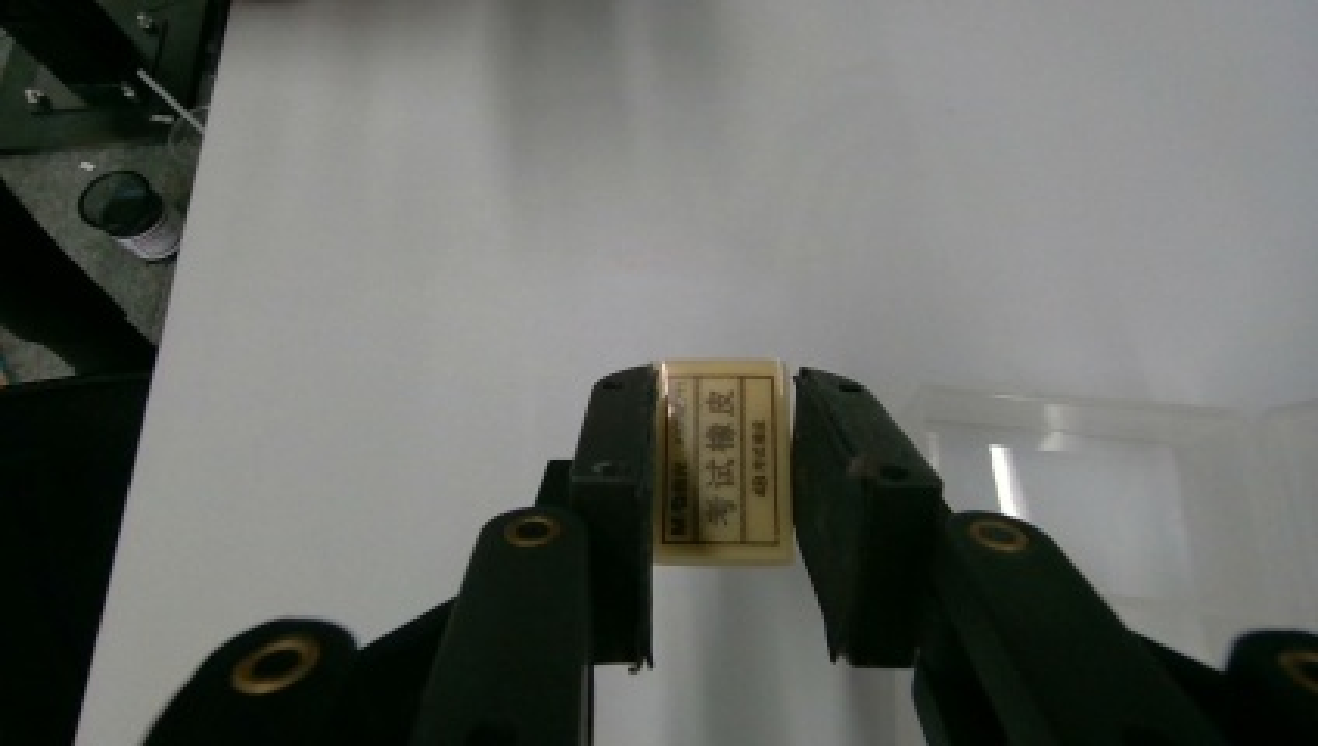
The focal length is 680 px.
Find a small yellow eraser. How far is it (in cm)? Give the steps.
Pixel: (719, 411)
Edges: (724, 362), (724, 564)
Apparent size = 564 − 362 = 202 px
True size ≈ 2.6 cm
Depth = focal length × true size ÷ apparent size = 680 × 2.6 ÷ 202 = 8.8 cm
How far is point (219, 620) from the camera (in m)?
0.154
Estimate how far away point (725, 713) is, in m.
0.145
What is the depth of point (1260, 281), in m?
0.179
